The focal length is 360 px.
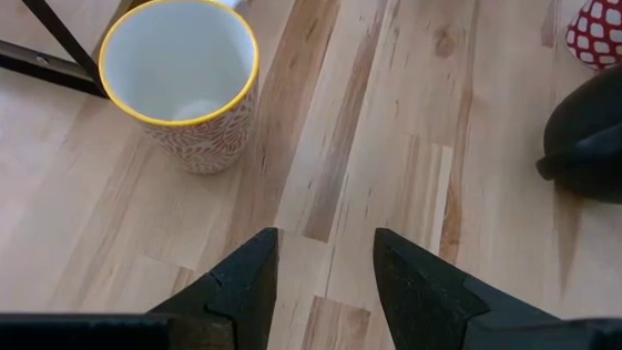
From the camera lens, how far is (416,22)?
0.363 meters

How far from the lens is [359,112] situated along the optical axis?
0.320 metres

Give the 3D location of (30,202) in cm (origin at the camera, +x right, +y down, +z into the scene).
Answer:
(-20.9, 2.0, 25.8)

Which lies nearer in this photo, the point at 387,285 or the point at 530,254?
the point at 387,285

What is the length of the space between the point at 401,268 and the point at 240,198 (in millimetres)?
211

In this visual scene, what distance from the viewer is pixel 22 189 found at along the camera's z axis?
26.0cm

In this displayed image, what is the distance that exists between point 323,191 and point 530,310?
0.757ft

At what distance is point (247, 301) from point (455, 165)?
28.7 centimetres

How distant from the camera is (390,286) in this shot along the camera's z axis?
3.65 inches

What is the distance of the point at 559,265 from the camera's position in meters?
0.298

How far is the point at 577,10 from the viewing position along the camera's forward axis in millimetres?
398

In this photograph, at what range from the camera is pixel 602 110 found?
259 millimetres

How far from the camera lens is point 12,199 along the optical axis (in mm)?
256

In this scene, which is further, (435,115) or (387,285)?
(435,115)

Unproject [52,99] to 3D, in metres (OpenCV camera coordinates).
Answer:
(-0.212, -0.062, 0.286)

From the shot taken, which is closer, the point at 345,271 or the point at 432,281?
the point at 432,281

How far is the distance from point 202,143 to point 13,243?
169 millimetres

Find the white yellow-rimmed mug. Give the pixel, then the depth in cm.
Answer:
(180, 81), 26.5 cm
